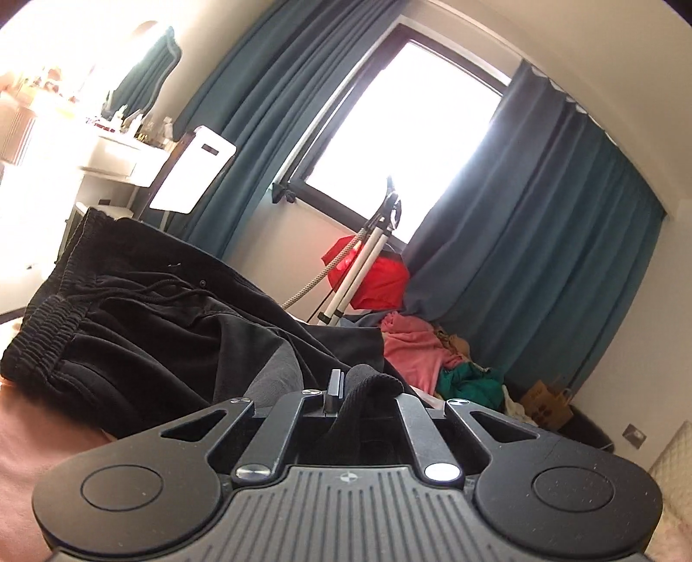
Tell me how far into the scene point (136, 114) sits, measured from the camera. Roughly is fine.
=> 1.1 m
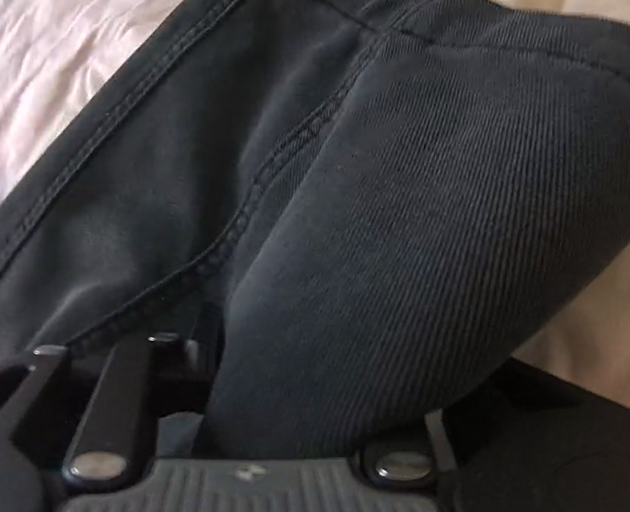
Tell me how far into the scene point (226, 67) sits, measured from the camera. Roughly is fine.
=> 0.2 m
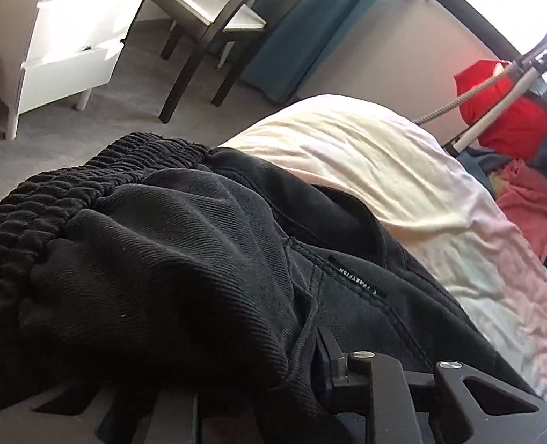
Tell me how far into the scene point (278, 73) sits, measured from the camera. Roughly is fine.
=> 1.8 m
